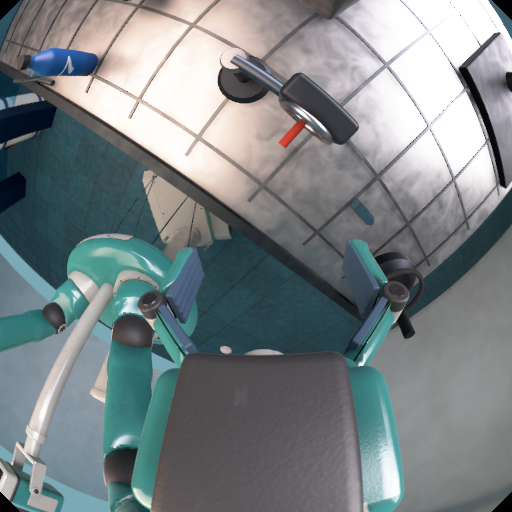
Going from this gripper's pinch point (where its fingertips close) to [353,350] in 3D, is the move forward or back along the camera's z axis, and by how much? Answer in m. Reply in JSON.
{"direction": "back", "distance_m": 0.065}

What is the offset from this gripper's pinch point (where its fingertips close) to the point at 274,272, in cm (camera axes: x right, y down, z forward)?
(14.1, 13.4, 157.4)

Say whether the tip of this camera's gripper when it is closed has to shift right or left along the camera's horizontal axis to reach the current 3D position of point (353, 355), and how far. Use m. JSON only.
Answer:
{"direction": "right", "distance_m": 0.028}

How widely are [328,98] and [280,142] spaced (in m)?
0.089

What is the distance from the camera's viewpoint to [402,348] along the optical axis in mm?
1927

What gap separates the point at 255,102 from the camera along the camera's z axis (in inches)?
13.52

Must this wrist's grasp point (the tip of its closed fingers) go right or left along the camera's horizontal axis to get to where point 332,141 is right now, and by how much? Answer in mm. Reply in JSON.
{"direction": "right", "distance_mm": 71}

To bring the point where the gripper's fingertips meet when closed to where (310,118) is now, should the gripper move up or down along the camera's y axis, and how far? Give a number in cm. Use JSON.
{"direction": "up", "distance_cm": 13.1}

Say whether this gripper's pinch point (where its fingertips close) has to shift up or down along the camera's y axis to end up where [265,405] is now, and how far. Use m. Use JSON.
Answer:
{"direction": "down", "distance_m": 0.022}

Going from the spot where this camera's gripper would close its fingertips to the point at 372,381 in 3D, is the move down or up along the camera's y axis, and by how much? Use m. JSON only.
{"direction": "down", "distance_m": 0.033}

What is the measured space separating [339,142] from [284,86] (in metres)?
0.081

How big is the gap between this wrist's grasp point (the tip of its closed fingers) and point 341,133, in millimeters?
155

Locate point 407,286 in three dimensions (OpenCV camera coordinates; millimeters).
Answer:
(469, 94, 527)

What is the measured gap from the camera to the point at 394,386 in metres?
1.712

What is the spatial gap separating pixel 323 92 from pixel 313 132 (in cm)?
6.5

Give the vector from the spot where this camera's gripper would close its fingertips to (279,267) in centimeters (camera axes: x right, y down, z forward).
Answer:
(17.9, 9.1, 154.1)

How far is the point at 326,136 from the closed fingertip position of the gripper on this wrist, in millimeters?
142

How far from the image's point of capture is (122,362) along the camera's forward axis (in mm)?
300

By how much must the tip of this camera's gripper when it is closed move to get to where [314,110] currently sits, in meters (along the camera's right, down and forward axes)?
(0.048, -0.146, 0.032)

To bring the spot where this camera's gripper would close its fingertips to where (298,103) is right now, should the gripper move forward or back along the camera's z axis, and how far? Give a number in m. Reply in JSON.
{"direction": "forward", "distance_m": 0.031}
